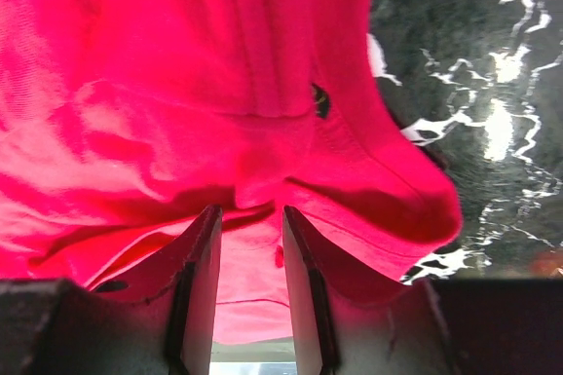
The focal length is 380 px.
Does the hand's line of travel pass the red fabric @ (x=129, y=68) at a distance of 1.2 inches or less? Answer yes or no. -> no
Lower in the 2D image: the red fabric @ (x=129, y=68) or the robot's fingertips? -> the robot's fingertips
